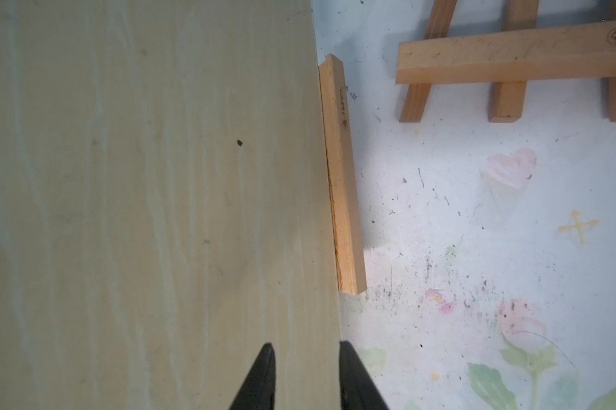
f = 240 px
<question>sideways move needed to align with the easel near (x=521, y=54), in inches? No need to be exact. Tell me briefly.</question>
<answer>6 in right.</answer>
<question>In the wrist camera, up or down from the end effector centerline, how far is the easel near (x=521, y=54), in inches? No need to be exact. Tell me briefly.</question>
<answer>Looks like 4 in up.</answer>
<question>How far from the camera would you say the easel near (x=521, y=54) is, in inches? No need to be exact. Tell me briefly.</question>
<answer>7 in from the camera.</answer>
